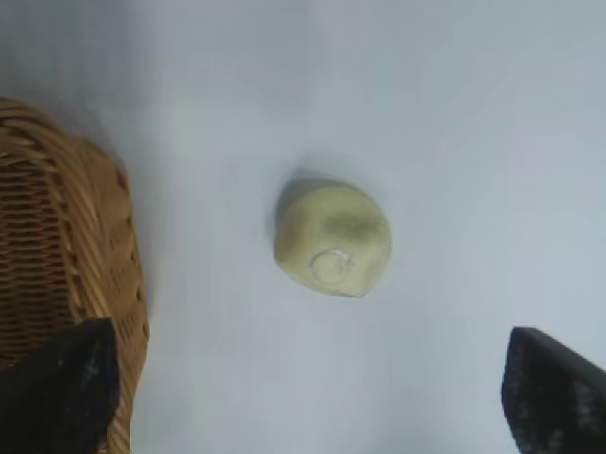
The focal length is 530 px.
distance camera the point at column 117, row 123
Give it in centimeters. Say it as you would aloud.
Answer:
Thirty centimetres.
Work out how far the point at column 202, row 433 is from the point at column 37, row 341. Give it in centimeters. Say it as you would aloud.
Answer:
Eleven centimetres.
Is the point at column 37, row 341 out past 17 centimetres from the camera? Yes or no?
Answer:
Yes.
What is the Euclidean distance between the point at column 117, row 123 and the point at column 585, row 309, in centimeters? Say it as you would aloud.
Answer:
Twenty-eight centimetres.
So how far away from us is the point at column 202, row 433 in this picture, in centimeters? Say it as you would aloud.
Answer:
Thirty-four centimetres.
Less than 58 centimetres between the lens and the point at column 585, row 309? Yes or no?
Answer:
Yes.
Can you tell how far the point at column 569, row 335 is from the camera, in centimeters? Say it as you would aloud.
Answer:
Thirty centimetres.
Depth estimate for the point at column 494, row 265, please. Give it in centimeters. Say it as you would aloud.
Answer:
Twenty-nine centimetres.
